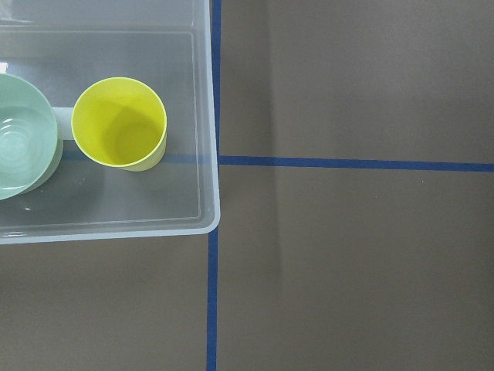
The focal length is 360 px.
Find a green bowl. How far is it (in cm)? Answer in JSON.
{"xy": [22, 148], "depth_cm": 36.3}
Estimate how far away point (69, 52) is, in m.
0.384
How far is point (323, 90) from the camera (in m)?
0.412
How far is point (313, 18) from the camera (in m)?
0.422
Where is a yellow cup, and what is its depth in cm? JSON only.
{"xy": [120, 124], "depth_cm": 36.7}
